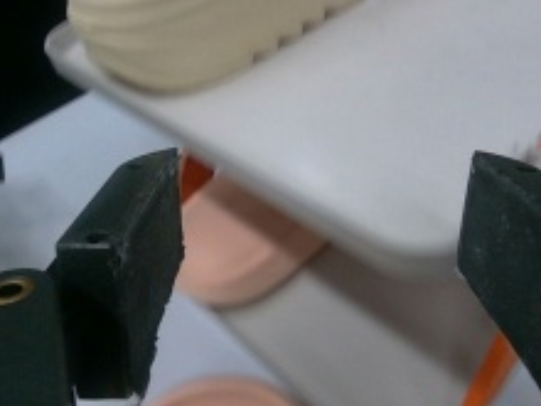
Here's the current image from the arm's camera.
Need the farther of point (x=259, y=82) and point (x=379, y=328) from the camera.
=> point (x=379, y=328)
I'm checking: point (x=394, y=136) further than 0.09 m from the camera? Yes or no?
=> yes
Looking at this photo, what's the depth of point (x=529, y=294)? I need it in meters.
=> 0.082 m
What's the depth to point (x=394, y=198)? I need it in meters.
=> 0.163 m
Where along the depth axis is point (x=82, y=173), counting from the camera? I need it in meters.
=> 0.466 m
What is the distance between the camera and point (x=333, y=151)? I need it in meters.
=> 0.184 m
